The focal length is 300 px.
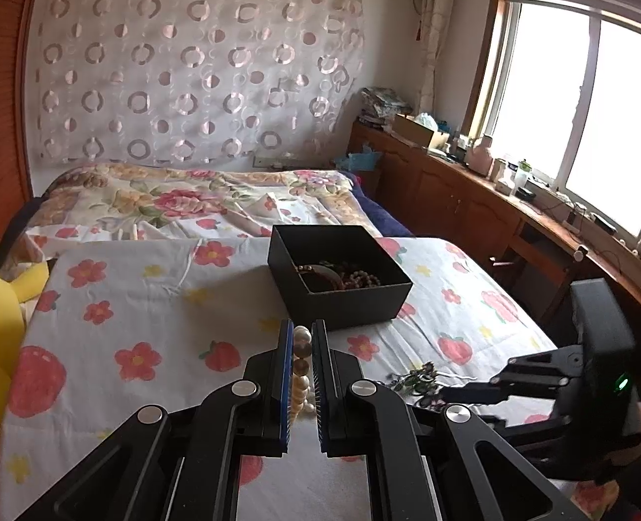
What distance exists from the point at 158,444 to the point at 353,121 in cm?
245.7

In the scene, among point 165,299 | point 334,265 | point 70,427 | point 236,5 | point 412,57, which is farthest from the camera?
point 412,57

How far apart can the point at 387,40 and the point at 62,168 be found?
2.555 m

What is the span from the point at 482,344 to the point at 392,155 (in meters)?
1.791

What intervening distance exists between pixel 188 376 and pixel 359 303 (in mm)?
180

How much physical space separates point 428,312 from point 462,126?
76.54 inches

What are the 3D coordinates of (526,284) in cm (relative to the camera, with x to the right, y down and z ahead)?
(118.3, 14.3, 145.0)

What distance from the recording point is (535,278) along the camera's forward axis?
138.0 cm

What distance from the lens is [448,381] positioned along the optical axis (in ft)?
0.952

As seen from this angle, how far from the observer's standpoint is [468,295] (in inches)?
17.31

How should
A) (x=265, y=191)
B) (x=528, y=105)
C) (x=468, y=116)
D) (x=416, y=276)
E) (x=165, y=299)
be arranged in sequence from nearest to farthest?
(x=165, y=299), (x=416, y=276), (x=265, y=191), (x=528, y=105), (x=468, y=116)

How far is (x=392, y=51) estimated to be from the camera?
195.2 centimetres

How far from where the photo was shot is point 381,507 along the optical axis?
0.135 feet

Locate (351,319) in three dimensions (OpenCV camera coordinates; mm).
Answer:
(33, 63, 319)

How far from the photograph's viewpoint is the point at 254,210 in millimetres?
1069

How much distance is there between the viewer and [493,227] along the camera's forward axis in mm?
1336

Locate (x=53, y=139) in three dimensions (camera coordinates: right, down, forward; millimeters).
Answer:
(-1715, -778, 1276)

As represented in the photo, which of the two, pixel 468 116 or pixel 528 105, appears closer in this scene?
pixel 528 105

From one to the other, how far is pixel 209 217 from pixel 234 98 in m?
1.219

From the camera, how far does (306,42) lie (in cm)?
168.0

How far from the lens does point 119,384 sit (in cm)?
20.1

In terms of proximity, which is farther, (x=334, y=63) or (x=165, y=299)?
(x=334, y=63)
